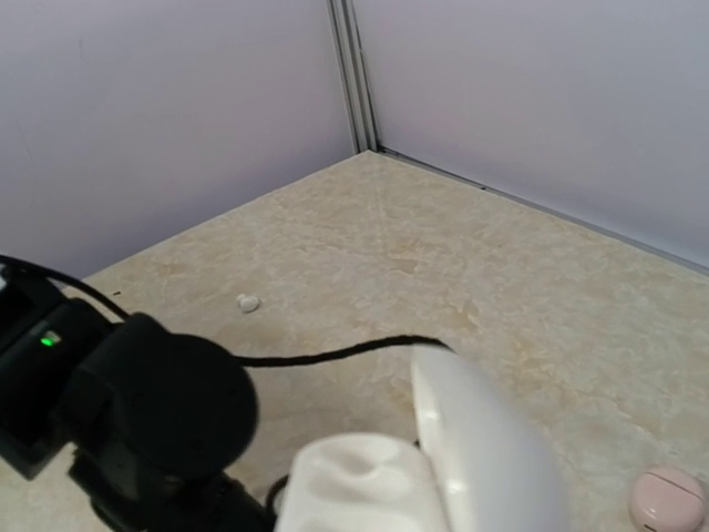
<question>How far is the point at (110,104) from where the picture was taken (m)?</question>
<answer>Around 0.745 m.</answer>
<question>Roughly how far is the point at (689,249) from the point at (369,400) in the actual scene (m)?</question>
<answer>Around 0.397 m.</answer>
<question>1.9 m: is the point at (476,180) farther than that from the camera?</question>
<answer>No.</answer>
